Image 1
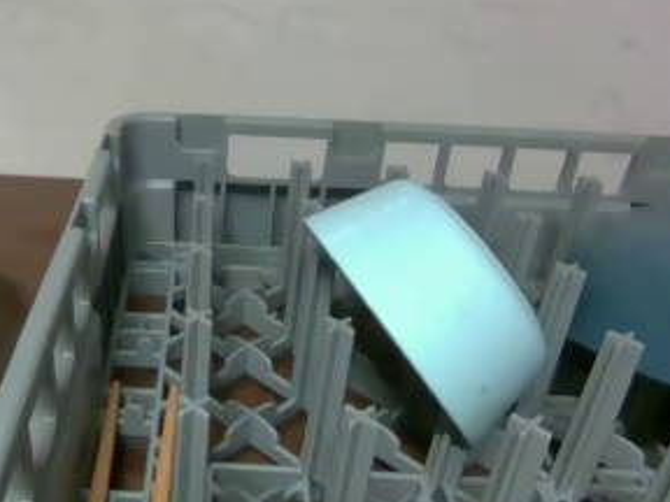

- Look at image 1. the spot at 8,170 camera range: 23 in.
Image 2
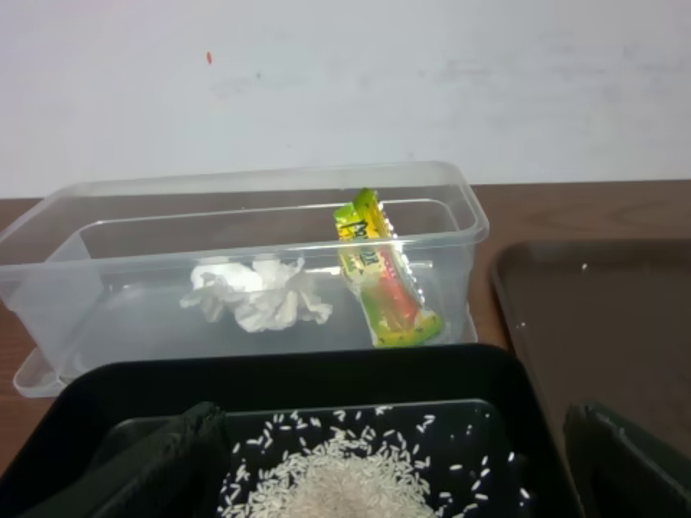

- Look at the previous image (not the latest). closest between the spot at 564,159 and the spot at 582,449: The spot at 582,449.
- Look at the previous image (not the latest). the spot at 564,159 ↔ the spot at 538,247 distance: 3 in.
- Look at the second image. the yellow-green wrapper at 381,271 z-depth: 12 in.
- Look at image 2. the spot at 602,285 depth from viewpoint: 15 in.
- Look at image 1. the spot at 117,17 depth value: 21 in.
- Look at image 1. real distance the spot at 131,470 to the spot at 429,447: 5 in.
